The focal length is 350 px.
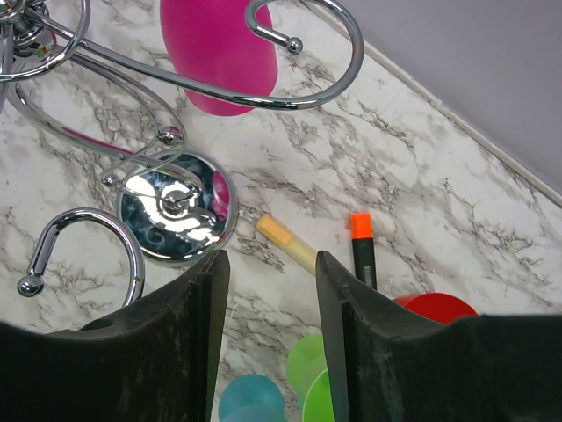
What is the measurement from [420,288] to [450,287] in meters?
0.04

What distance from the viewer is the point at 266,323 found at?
0.41 metres

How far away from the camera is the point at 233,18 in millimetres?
207

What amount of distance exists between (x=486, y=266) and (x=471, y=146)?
174 mm

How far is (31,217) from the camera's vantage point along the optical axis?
1.355ft

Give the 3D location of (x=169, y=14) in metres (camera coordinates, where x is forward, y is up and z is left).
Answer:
(0.207, 0.121, 0.069)

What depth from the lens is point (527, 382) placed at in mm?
29

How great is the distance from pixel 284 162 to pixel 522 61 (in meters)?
0.30

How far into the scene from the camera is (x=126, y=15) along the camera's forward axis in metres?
0.49

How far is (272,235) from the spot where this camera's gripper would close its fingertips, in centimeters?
27.4

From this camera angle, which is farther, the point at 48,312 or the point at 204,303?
the point at 48,312

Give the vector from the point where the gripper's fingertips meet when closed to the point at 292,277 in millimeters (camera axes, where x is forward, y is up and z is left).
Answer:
(281, -60, -17)

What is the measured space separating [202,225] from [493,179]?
410 millimetres

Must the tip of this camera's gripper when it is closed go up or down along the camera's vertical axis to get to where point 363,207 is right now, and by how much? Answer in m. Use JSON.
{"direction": "up", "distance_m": 0.027}

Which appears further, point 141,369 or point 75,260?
point 75,260

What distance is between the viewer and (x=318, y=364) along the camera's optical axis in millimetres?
287

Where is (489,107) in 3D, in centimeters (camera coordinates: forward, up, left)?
(46.8, 14.5, -28.3)

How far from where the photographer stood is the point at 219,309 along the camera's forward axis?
129 millimetres

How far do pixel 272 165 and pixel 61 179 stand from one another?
26.6cm

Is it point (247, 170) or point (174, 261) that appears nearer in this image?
point (174, 261)

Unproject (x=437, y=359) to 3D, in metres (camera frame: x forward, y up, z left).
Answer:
(0.039, -0.016, -0.017)

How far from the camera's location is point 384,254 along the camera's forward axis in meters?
0.45

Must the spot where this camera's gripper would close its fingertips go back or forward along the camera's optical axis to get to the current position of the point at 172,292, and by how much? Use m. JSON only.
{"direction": "back", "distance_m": 0.053}

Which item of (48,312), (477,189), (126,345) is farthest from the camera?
(477,189)

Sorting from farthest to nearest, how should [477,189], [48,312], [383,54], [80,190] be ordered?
1. [383,54]
2. [477,189]
3. [80,190]
4. [48,312]

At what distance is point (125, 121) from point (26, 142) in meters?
0.12

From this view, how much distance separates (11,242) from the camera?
0.41 m
